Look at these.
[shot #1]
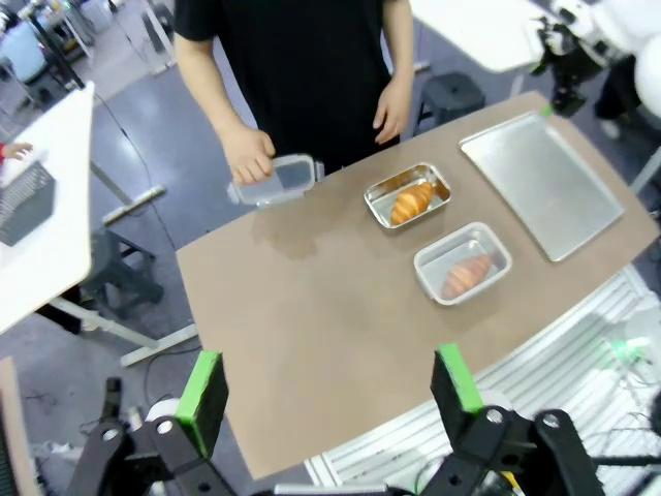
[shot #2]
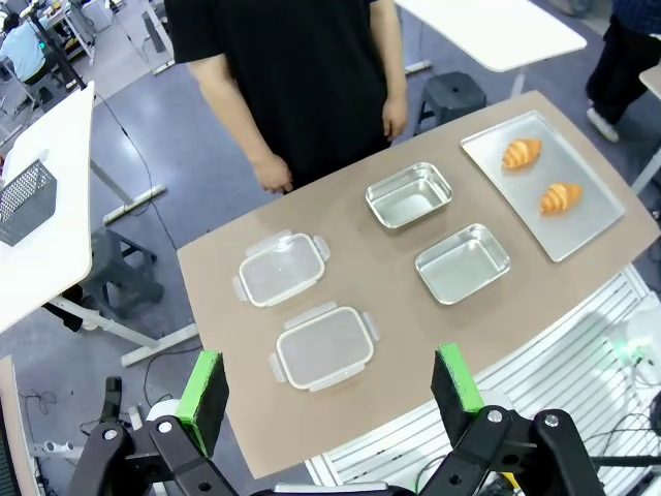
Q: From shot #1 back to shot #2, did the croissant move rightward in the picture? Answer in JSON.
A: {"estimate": "yes"}
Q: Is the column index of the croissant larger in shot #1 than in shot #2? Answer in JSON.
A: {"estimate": "no"}
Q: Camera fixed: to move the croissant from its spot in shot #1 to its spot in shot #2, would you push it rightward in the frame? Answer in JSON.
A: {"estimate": "yes"}
